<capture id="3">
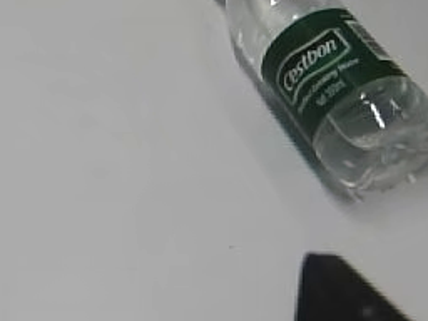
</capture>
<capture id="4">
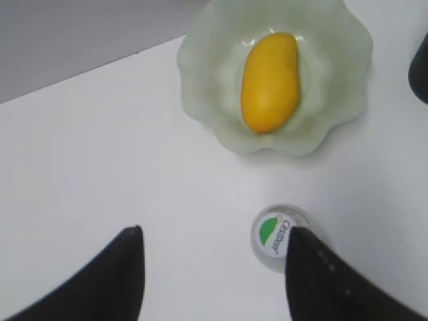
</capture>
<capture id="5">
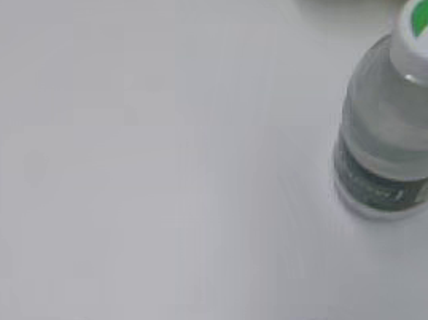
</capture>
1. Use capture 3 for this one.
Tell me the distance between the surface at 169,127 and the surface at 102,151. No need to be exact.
Around 4 centimetres
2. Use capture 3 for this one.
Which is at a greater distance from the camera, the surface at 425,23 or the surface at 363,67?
The surface at 425,23
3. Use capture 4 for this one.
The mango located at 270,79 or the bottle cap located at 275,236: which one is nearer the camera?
The bottle cap
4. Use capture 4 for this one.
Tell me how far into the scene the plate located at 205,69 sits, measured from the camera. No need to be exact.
Around 46 centimetres
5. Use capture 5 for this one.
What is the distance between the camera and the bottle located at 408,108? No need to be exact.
Around 33 centimetres
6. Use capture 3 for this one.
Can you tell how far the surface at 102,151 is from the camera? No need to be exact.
Around 44 centimetres
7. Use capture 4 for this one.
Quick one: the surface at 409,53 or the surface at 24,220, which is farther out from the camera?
The surface at 24,220
